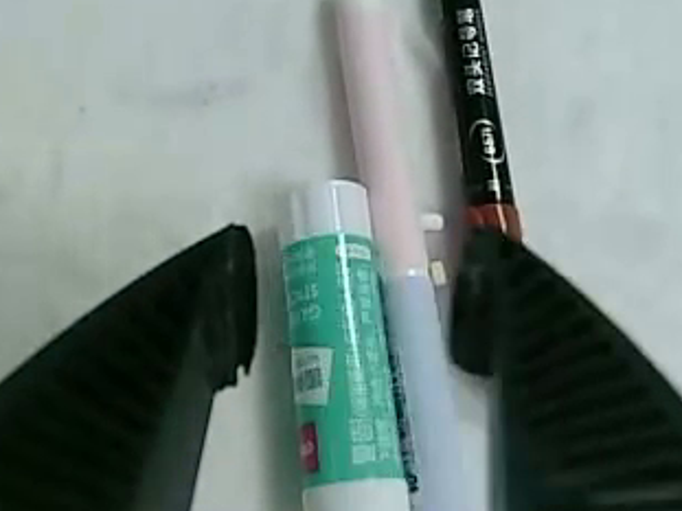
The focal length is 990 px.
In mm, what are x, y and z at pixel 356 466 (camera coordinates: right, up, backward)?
(3, -45, -218)

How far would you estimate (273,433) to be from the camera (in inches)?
9.35

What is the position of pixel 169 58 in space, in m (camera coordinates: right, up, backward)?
(-0.047, 0.054, -0.268)

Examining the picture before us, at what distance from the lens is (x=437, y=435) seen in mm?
230

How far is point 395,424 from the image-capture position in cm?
22.8

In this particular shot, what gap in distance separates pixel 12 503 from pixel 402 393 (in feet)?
0.485

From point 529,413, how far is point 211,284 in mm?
41

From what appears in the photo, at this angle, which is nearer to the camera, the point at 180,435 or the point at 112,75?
the point at 180,435

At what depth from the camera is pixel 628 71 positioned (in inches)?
11.33

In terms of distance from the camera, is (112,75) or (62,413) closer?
(62,413)

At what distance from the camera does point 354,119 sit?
0.266 m

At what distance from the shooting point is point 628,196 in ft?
0.893

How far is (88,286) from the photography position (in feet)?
0.798

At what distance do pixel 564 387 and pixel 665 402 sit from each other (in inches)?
0.43

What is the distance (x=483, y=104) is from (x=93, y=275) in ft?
0.369

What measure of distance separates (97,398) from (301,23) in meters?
0.192

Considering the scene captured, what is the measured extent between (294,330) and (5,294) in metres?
0.070

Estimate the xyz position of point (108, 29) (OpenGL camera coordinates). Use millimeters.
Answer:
(-64, 62, -268)

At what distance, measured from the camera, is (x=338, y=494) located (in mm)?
217

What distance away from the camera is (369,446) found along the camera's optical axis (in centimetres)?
22.0
